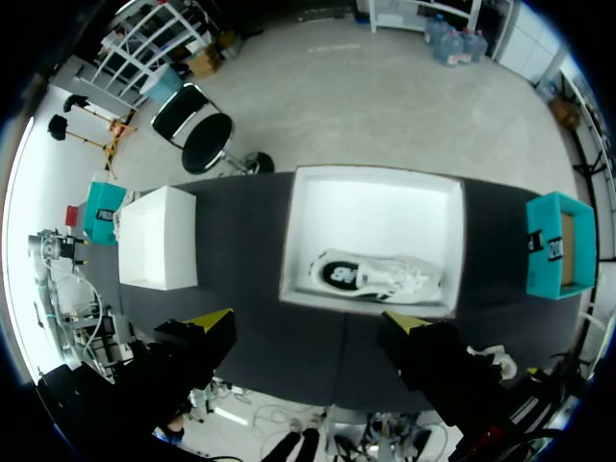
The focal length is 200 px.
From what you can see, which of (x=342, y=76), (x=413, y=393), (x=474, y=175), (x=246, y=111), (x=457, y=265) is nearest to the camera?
(x=457, y=265)

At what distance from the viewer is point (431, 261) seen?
0.43 meters

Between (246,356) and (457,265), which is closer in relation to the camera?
(457,265)

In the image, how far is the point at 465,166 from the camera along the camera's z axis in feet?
3.41

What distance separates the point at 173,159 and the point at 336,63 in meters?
1.90

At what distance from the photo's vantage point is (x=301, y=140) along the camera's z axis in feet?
4.45

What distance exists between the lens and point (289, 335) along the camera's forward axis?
49.9 centimetres

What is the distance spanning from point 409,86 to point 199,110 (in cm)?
156.6

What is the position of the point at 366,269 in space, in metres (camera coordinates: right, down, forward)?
(0.109, 0.064, 0.381)

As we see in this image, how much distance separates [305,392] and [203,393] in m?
1.51

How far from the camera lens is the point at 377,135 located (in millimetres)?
1220

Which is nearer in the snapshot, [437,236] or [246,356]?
[437,236]

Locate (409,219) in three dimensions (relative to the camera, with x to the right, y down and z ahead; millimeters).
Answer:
(240, -41, 448)

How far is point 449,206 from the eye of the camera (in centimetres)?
41.2

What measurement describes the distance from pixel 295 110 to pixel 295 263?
4.662ft

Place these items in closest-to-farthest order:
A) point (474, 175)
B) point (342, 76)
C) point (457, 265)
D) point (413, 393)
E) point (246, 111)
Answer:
point (457, 265) < point (413, 393) < point (474, 175) < point (342, 76) < point (246, 111)

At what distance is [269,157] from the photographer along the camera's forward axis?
140.5 cm

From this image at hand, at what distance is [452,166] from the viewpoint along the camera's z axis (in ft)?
3.50

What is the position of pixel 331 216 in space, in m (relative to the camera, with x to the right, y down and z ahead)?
(0.053, -0.051, 0.495)

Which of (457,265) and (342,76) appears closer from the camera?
(457,265)

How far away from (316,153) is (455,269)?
3.929ft

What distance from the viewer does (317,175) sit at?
46.2 centimetres

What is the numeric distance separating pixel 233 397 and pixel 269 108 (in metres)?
2.61
